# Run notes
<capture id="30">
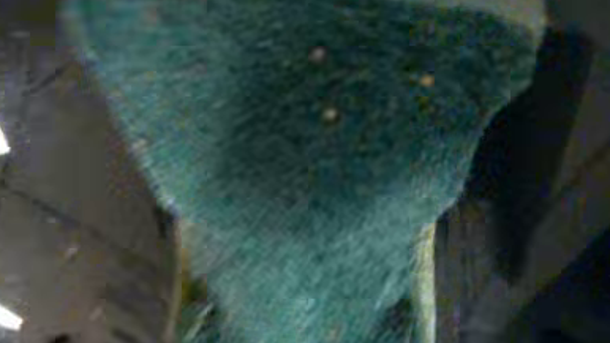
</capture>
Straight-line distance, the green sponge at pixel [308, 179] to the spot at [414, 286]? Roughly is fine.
0.03 m
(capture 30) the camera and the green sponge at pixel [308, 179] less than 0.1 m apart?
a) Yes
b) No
a)
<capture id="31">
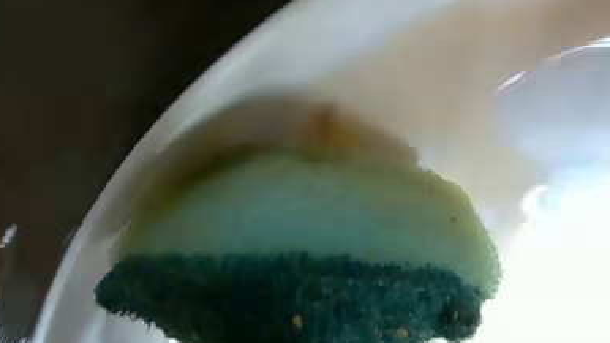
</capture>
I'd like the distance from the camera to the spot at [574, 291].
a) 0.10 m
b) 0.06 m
a)
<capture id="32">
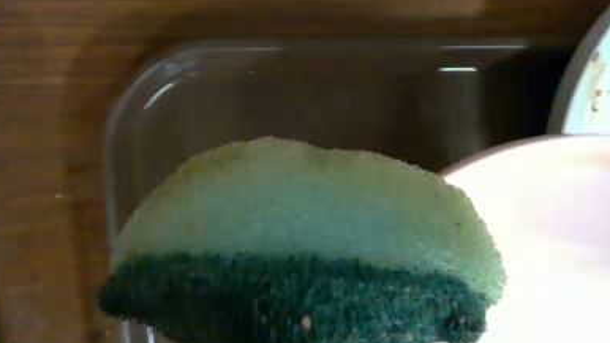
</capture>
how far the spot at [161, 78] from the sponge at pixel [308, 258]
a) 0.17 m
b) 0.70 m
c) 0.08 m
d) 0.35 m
a)
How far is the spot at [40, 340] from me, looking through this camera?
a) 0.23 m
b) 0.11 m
a)
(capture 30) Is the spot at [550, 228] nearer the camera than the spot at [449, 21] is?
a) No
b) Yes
a)
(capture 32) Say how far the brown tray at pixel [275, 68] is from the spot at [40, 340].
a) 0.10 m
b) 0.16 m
b)
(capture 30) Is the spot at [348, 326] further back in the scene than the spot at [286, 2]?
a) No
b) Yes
b)
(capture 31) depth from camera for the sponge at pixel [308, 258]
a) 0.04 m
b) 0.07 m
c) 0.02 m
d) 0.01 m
b)
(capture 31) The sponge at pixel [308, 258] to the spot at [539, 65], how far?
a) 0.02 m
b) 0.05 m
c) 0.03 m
b)
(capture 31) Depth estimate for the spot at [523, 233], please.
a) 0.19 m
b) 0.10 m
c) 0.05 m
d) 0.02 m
b)
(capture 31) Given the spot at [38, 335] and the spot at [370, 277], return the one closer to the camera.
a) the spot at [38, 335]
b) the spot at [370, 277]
b)
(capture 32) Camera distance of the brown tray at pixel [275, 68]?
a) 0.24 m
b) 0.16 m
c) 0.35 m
a)
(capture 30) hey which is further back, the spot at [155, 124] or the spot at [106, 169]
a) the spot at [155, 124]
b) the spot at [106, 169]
b)
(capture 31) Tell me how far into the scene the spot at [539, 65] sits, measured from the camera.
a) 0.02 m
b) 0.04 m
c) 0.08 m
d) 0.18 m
c)
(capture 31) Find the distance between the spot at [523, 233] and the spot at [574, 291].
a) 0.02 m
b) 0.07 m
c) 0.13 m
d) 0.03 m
a)
